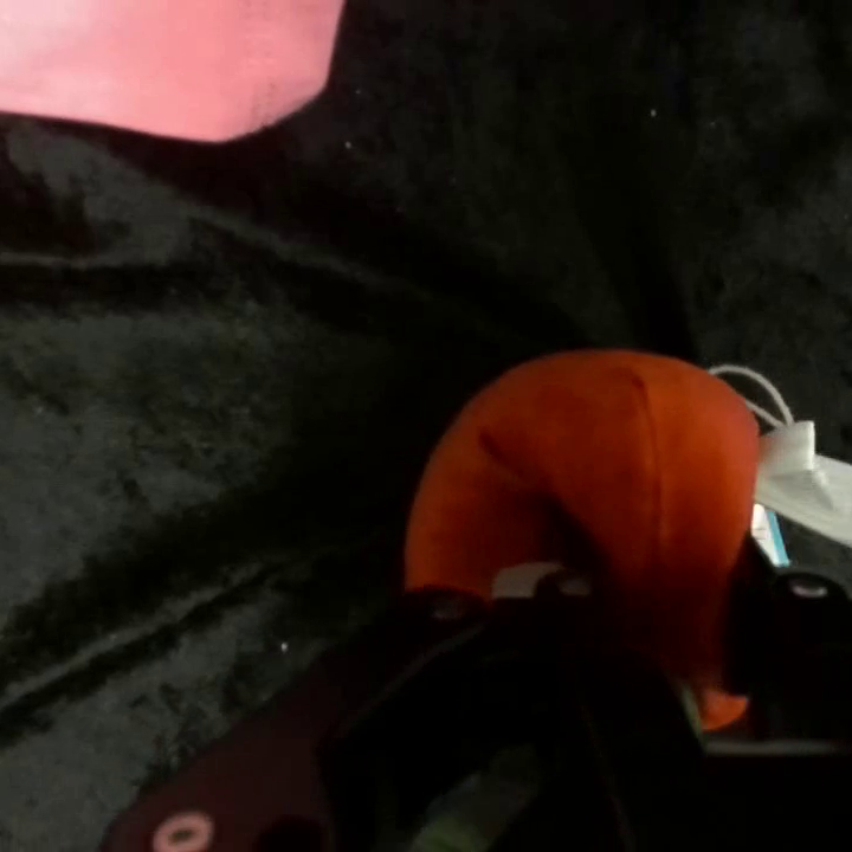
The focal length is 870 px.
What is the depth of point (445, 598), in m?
0.121
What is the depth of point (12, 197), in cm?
17.0
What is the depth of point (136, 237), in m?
0.177
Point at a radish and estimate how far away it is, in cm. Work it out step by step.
Pixel: (605, 460)
Edges: (448, 430), (737, 560)
Size in the image = sqrt((737 - 448)^2 + (560 - 430)^2) = 317 px
Real size: about 5.7 cm
Distance from the camera = focal length * real size / size in the image = 870 * 5.7 / 317 = 15.6 cm
